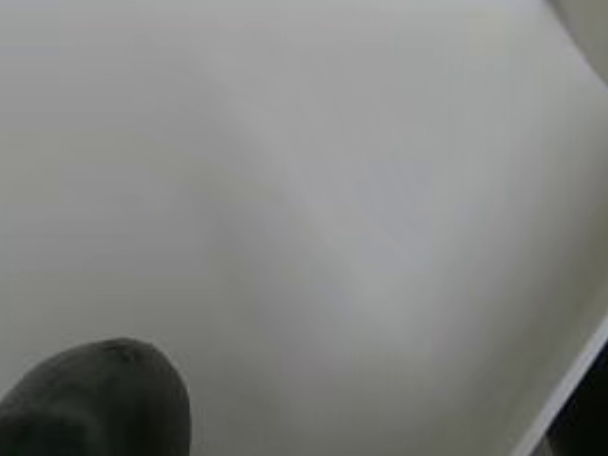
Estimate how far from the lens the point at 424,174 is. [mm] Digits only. 137
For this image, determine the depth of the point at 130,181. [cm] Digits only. 13.9
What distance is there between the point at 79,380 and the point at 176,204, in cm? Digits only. 5.7
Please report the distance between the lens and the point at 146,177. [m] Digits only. 0.139
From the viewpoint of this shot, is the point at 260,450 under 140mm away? Yes
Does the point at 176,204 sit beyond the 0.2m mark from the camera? No
